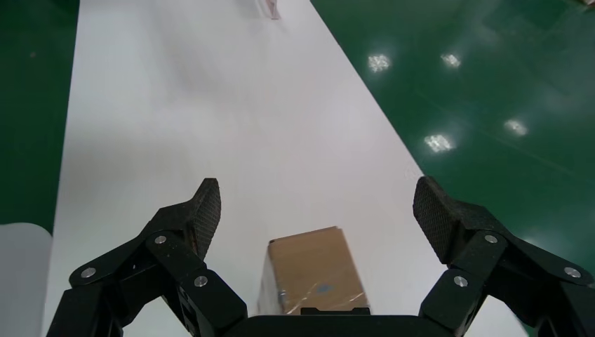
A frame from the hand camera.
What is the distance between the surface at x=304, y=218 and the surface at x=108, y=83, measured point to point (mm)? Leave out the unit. 472
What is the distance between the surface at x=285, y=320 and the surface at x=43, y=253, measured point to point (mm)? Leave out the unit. 500
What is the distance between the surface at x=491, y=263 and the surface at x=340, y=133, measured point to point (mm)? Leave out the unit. 507
